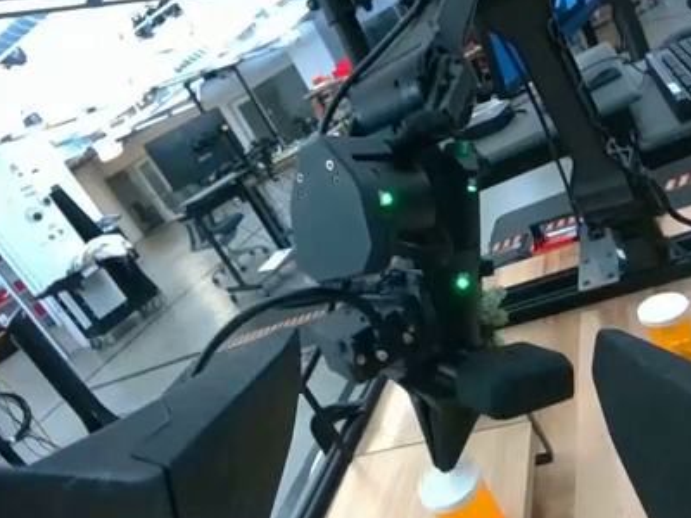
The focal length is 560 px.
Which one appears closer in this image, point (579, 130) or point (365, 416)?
point (579, 130)

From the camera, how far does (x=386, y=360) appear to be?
32.6 centimetres

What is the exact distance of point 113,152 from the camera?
5134 millimetres

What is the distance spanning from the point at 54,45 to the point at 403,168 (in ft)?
17.39

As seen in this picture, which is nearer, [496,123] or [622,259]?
[622,259]

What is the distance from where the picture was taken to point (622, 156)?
0.57 m

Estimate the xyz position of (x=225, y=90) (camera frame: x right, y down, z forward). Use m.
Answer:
(-1.053, -1.500, 5.079)

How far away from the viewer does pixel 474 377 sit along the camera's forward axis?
11.90 inches

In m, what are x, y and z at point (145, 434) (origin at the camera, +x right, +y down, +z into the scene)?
(-0.023, 0.020, 0.067)

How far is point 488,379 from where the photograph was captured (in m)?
0.29

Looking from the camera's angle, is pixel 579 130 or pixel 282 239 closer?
pixel 579 130

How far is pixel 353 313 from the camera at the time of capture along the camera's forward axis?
341 millimetres

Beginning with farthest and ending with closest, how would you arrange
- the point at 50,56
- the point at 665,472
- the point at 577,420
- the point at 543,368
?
the point at 50,56
the point at 577,420
the point at 543,368
the point at 665,472

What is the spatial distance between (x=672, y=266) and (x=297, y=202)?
49.2 cm

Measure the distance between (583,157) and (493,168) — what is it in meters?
0.39

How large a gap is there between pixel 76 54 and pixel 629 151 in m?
5.18

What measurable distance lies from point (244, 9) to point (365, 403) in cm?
488.1

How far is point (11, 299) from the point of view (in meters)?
4.88

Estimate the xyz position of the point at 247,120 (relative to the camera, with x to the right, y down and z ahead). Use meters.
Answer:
(-0.863, -1.254, 5.130)

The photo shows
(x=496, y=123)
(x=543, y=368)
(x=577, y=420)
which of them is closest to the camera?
(x=543, y=368)

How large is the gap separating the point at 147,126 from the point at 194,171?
28.03 inches

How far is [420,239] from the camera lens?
336 millimetres

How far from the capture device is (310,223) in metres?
0.31
